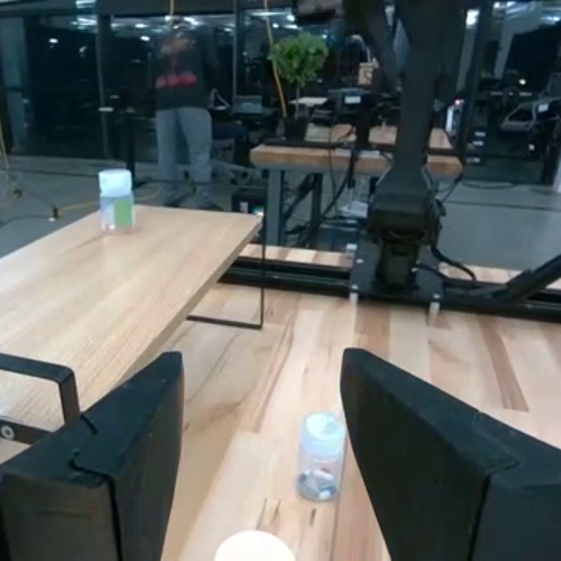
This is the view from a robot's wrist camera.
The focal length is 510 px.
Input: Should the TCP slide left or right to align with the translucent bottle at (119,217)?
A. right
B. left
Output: B.
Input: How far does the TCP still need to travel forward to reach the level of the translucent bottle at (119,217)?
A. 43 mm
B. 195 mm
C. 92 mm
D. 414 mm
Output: D.
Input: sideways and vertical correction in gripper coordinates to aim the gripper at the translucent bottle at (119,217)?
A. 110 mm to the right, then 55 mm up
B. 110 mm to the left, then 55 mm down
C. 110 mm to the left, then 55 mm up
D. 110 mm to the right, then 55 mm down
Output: B.
